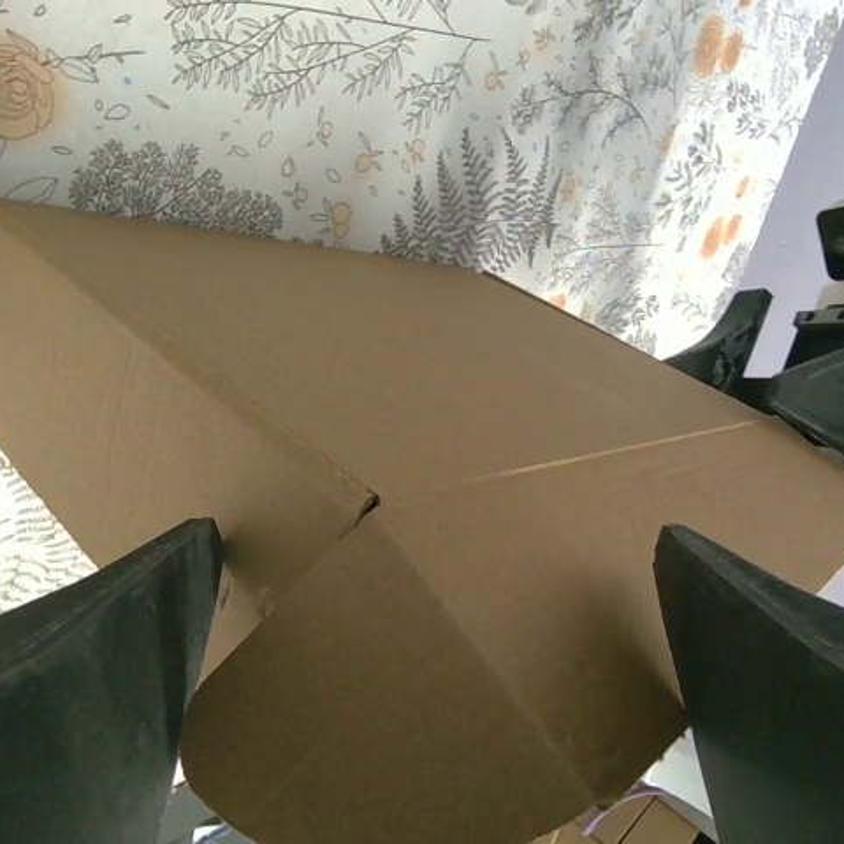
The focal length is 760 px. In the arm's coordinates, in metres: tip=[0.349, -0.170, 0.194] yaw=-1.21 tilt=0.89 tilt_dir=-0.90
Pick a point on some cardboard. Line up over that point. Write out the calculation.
Cardboard: at (440, 456)
Going straight down, the gripper lands at: (441, 525)
Error right in the image: about 0.009 m
Error up in the image: about 0.007 m
Image right, in the arm's axes = (cos(yaw), sin(yaw)) = (cos(-1.21), sin(-1.21)) = (0.353, -0.936)
Image up, in the arm's axes = (-sin(yaw), cos(yaw)) = (0.936, 0.353)
Move = error right * image right + error up * image up = 0.009 * (0.353, -0.936) + 0.007 * (0.936, 0.353) = (0.010, -0.006) m
Target = tip + move = (0.349, -0.170) + (0.010, -0.006) = (0.359, -0.176) m
Distance to move = sqrt(0.010^2 + (-0.006)^2) = 0.012 m
Already lined up (within 0.02 m)? 0.012 < 0.02, so yes
